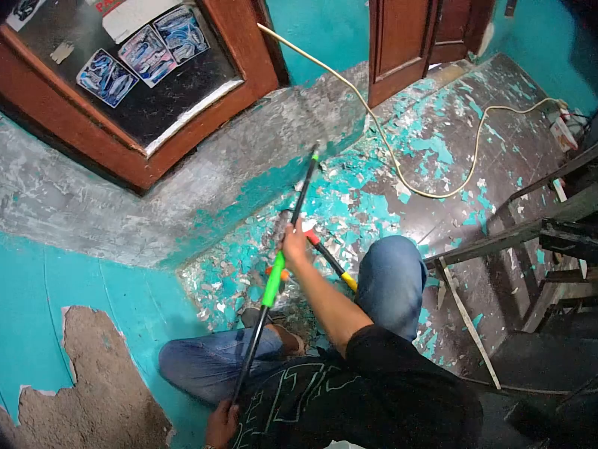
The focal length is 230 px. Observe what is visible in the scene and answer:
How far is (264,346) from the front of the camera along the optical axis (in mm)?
650

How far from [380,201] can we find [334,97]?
443 mm

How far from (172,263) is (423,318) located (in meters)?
1.015

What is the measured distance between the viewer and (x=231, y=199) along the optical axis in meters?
0.761

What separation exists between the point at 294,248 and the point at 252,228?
0.439 m

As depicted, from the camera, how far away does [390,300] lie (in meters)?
0.355

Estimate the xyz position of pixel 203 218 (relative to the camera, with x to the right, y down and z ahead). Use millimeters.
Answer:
(-323, -20, 737)

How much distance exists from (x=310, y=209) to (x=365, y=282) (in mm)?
541

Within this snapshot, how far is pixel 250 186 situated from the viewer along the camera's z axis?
76.6 centimetres

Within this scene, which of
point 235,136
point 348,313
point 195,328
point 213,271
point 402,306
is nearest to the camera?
point 402,306

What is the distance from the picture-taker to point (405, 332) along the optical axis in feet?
1.187

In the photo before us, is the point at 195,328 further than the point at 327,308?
Yes

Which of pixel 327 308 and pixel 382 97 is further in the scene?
pixel 382 97

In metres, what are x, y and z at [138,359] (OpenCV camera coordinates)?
(-0.407, 0.347, 0.404)

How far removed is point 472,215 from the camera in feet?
2.588

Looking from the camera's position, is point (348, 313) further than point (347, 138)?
No

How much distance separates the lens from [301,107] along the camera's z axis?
59.7 cm

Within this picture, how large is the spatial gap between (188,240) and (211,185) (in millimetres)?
265

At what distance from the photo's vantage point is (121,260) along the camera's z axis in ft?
1.897

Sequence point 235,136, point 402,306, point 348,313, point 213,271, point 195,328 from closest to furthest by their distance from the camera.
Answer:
point 402,306, point 348,313, point 235,136, point 195,328, point 213,271

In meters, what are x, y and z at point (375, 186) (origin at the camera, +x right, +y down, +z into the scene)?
(0.312, -0.156, 0.897)

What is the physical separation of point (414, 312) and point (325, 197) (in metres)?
0.619

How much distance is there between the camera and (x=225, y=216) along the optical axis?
2.687 ft
